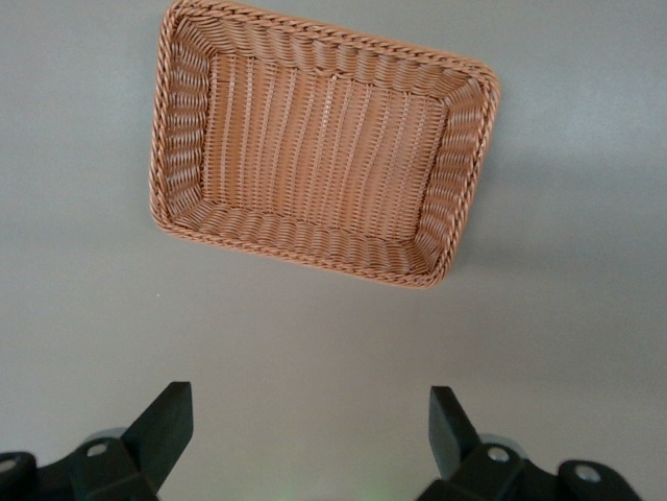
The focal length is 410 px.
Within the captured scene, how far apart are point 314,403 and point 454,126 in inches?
16.49

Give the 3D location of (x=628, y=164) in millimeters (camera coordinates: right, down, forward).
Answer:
(345, -107, 473)

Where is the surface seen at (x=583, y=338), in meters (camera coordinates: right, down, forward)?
(0.334, 0.113, 0.543)

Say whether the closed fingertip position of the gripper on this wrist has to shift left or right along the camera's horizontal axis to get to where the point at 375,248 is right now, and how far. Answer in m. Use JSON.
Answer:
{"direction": "right", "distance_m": 0.057}

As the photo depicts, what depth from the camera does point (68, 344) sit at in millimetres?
572

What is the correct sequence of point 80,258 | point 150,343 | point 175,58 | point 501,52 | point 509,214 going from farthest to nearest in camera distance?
point 150,343 → point 80,258 → point 509,214 → point 501,52 → point 175,58

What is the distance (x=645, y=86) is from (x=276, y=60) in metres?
0.411

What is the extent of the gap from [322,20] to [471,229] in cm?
29.7

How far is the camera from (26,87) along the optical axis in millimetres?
469

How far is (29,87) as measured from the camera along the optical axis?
1.537 ft

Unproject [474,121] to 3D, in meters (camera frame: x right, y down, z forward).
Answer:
(0.143, -0.138, 0.418)

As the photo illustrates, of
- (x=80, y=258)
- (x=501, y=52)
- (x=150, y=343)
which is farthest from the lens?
(x=150, y=343)

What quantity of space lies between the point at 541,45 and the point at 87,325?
0.673 metres

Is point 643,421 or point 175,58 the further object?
point 643,421

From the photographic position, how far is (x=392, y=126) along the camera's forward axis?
0.462 metres

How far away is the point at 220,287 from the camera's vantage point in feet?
1.764

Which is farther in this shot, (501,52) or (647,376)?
(647,376)

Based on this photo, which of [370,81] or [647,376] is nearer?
[370,81]

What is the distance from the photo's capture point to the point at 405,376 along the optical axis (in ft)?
1.871

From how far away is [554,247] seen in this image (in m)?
0.507

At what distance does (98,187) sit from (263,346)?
294 millimetres

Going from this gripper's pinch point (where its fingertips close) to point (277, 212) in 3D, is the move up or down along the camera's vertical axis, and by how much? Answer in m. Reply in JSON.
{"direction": "up", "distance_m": 0.115}

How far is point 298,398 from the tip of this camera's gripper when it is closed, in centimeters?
44.9

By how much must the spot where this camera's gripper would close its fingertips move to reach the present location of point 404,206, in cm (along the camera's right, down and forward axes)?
(9.3, -12.1, 32.5)

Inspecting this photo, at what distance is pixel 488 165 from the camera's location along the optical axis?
1.572 ft

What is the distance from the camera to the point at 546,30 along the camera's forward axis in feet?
1.425

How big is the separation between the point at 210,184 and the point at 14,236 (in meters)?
0.279
